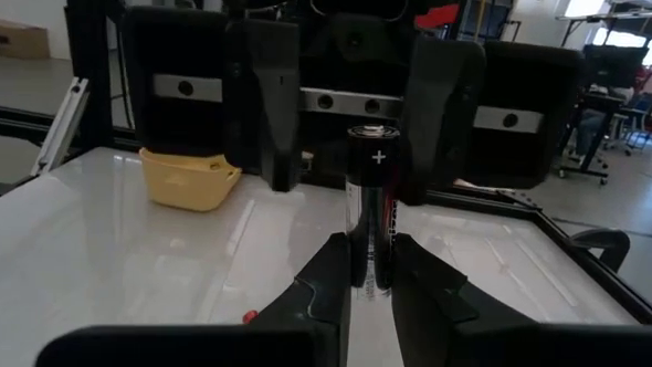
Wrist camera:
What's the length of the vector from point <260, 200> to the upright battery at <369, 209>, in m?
0.421 m.
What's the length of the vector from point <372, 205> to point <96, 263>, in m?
0.332 m.
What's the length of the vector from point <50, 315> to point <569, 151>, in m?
5.201 m.
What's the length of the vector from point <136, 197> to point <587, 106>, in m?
4.760 m.
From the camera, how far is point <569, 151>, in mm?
4330 mm.
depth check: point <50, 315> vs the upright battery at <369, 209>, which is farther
Point <50, 315>.
